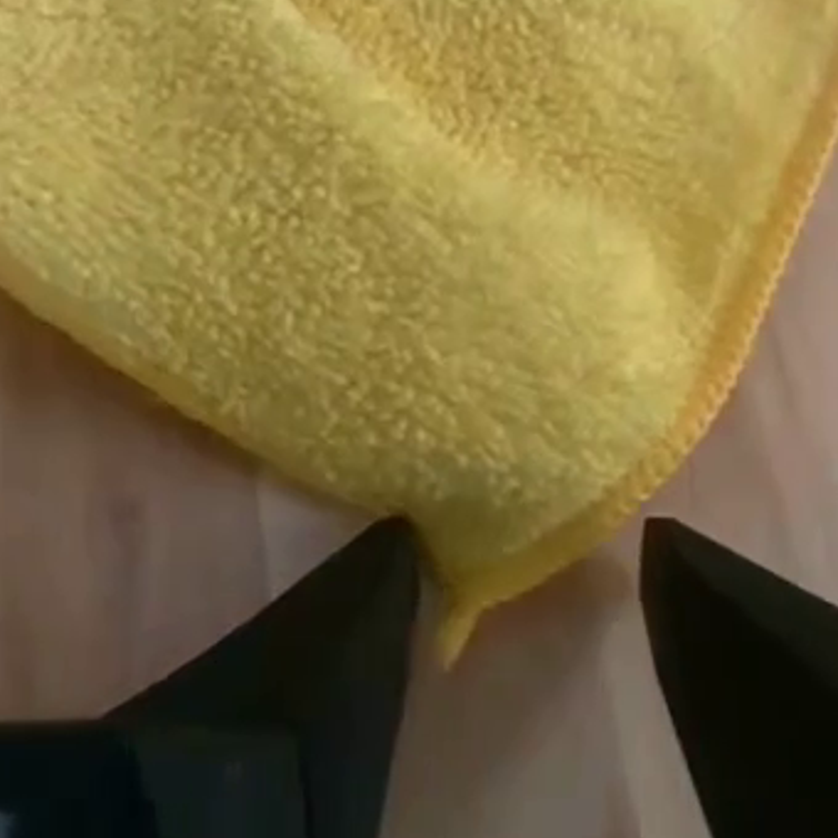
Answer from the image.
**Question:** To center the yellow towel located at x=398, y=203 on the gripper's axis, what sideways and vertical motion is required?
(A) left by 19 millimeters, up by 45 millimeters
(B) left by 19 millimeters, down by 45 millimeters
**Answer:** (A) left by 19 millimeters, up by 45 millimeters

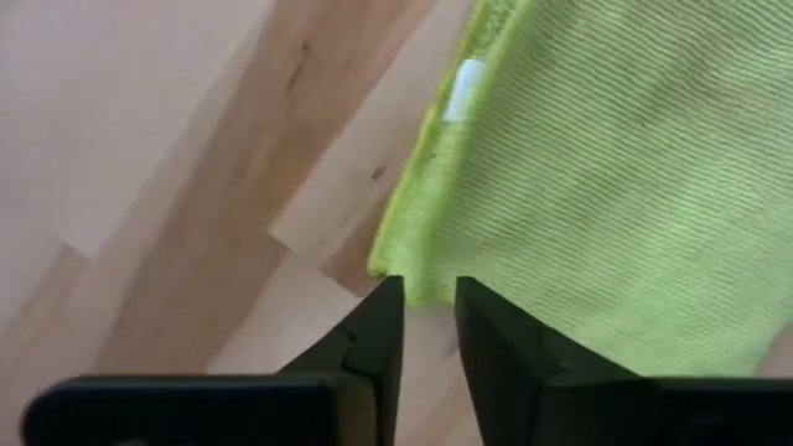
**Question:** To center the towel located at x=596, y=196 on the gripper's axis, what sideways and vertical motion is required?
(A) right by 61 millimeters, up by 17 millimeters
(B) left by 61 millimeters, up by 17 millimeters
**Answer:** (A) right by 61 millimeters, up by 17 millimeters

